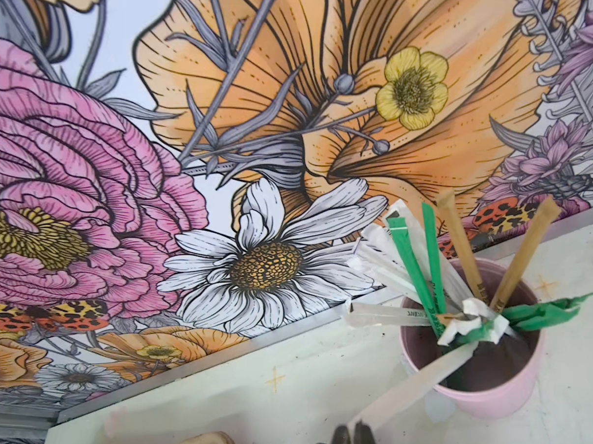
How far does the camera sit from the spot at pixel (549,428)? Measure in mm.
270 millimeters
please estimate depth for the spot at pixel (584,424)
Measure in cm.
26 centimeters
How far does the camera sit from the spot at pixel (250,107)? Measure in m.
0.27 meters
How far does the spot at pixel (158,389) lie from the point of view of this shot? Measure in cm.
59 centimeters
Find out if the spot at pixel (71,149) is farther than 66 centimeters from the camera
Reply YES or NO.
NO
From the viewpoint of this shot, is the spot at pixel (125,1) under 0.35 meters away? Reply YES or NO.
YES
